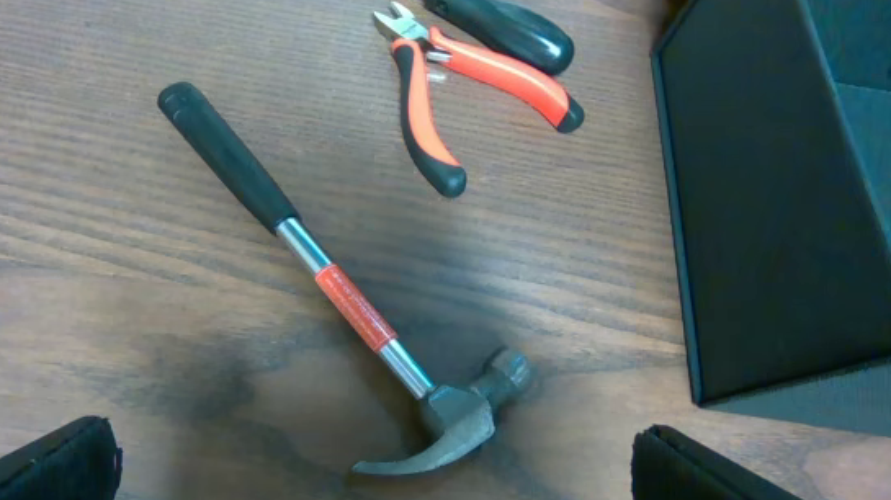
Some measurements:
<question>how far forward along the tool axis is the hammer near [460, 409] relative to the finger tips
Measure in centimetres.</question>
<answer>5.8 centimetres</answer>
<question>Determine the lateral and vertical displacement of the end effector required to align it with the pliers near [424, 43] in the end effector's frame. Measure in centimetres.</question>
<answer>2.1 centimetres to the right, 5.6 centimetres up</answer>
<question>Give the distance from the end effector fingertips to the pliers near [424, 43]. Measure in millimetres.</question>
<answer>201 millimetres</answer>
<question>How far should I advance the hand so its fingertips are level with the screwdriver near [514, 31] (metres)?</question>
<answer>0.194 metres</answer>
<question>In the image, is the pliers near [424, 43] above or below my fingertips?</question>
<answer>Above</answer>
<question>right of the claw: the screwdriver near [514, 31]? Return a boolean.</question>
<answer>True</answer>
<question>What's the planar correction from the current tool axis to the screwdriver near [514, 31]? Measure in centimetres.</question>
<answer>6.2 centimetres to the right, 6.1 centimetres up</answer>
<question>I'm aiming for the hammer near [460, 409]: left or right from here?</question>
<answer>Right</answer>
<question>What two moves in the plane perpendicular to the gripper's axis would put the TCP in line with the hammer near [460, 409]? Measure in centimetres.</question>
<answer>2.6 centimetres to the right, 4.1 centimetres down</answer>
